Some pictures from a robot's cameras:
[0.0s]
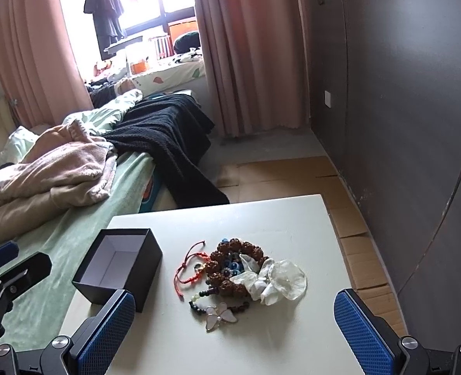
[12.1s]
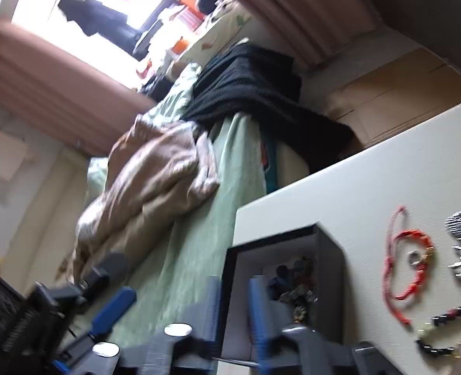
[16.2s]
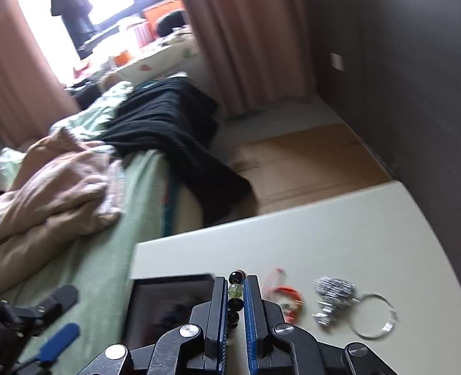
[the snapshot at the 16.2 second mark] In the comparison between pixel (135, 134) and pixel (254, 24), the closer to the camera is pixel (135, 134).
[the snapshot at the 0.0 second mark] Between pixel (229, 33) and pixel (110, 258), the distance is 1451 mm.
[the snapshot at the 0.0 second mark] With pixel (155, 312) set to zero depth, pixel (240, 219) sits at 124 mm.
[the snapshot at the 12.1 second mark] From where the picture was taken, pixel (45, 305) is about 83 mm away.
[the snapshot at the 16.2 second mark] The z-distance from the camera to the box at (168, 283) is 246 mm.
